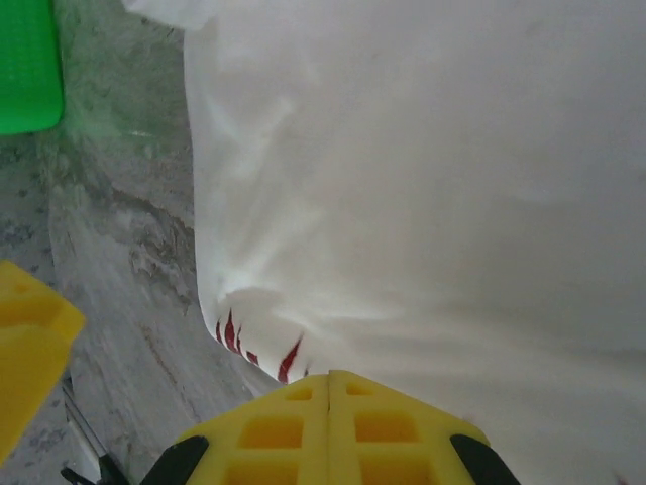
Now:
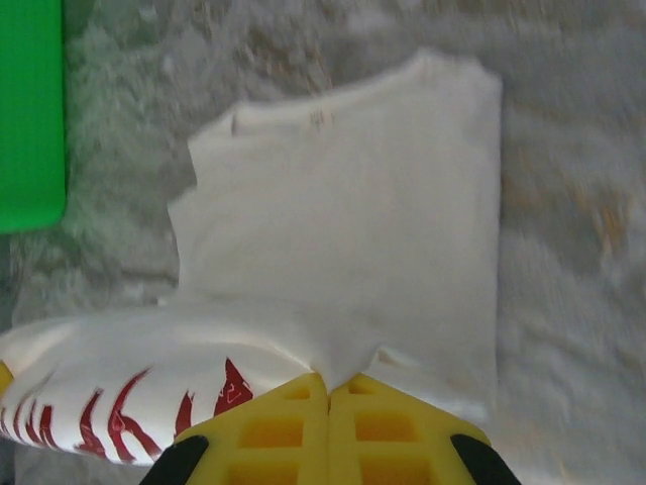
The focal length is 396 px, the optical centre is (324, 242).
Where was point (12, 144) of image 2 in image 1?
out of view
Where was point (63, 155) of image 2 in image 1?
[50, 34]
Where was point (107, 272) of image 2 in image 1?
[102, 190]
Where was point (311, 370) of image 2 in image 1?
moved
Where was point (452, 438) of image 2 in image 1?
on the gripper
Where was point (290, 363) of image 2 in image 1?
moved
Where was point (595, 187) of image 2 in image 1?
out of view
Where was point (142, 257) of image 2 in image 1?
[127, 175]
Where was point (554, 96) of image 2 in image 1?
out of view
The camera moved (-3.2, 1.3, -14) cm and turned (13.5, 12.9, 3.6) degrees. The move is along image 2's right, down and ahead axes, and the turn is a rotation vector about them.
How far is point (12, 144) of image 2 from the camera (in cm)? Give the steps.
In image 1: out of view, so can't triangulate
Estimated depth ≈ 42.1 cm
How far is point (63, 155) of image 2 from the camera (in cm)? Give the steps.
In image 1: (50, 34)
Lens distortion: small
With the camera's turn undone = (50, 34) rotated by (-13.5, -12.9, -3.6) degrees = (-83, 134)
Disparity in x = -83 - 63 = -146 px
Pixels from centre = -83 - 324 = -407 px
Depth = (focal length * move right - pixels from centre * move ahead) / disparity = (396 * (-3.2) - (-407) * (-14)) / (-146) = (-1267.2 - 5698) / (-146) = -6965.2 / (-146) = 47.7 cm
